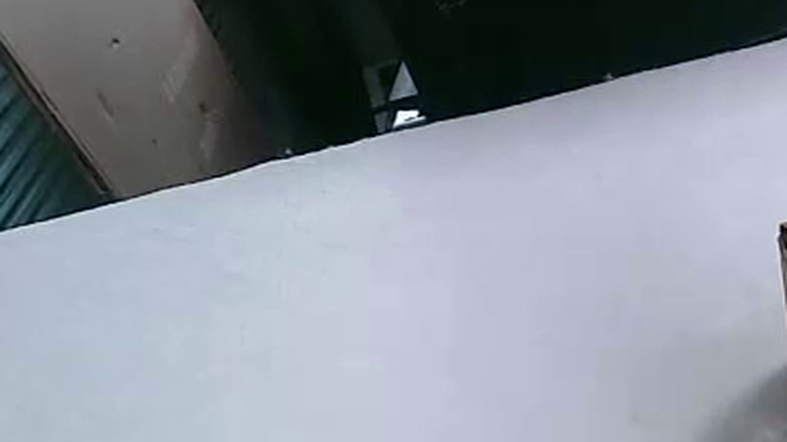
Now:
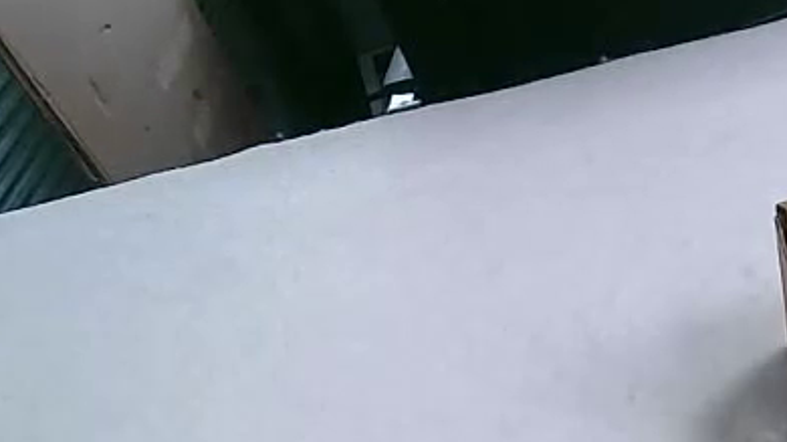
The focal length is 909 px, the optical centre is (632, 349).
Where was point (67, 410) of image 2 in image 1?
[76, 425]
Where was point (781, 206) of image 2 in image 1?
[785, 226]
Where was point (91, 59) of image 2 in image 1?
[99, 73]
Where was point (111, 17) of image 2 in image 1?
[119, 31]
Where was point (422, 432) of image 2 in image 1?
out of view
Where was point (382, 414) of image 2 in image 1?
[389, 430]
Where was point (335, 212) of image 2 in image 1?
[343, 229]
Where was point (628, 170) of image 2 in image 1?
[633, 188]
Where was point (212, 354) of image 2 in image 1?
[221, 369]
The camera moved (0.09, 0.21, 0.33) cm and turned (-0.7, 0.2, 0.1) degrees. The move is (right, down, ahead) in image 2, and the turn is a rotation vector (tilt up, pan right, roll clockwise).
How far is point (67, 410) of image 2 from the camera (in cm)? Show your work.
In image 1: (76, 425)
Lens distortion: small
Without the rotation = (76, 425) rotated by (0.7, -0.2, -0.1) degrees = (72, 415)
Shift in x = 72 - 67 = 5 px, too small to triangulate
Depth ≈ 41.2 cm
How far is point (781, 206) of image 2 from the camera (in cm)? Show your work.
In image 1: (785, 226)
Lens distortion: small
Without the rotation = (785, 226) rotated by (0.7, -0.2, -0.1) degrees = (782, 214)
Shift in y = 214 - 206 = 8 px, too small to triangulate
Depth ≈ 31.3 cm
